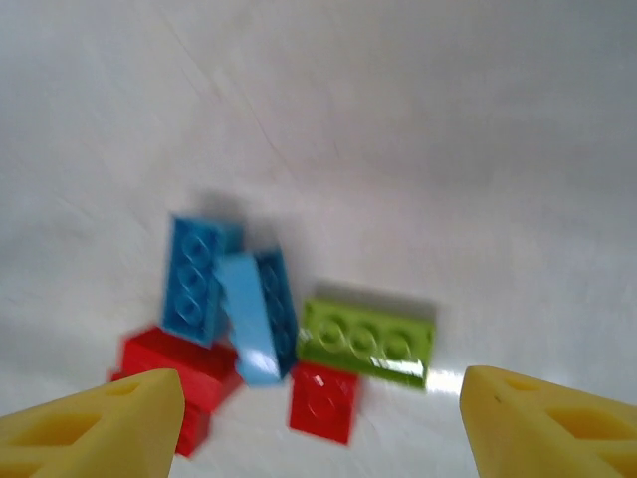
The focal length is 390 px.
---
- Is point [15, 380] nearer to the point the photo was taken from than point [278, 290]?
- No.
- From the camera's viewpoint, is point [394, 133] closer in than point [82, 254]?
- Yes.
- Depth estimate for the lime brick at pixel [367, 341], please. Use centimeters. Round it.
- 19 centimetres.
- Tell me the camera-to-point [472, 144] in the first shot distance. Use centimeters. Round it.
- 17 centimetres.
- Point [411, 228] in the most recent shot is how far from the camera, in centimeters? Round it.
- 19 centimetres.
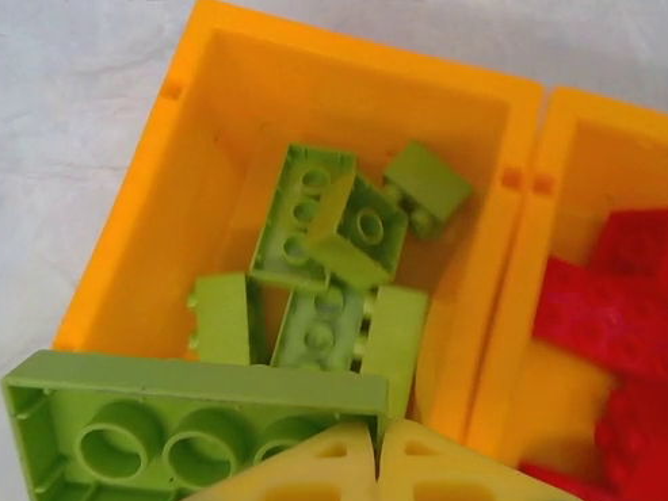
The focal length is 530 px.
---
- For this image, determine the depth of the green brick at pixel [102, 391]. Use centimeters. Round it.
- 9 centimetres.
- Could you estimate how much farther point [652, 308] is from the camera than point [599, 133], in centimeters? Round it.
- 3 centimetres.
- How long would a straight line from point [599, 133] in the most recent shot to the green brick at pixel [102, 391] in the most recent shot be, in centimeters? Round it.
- 16 centimetres.
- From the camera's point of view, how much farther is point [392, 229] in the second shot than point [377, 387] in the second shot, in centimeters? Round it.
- 12 centimetres.
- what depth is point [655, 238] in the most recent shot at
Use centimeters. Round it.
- 20 centimetres.
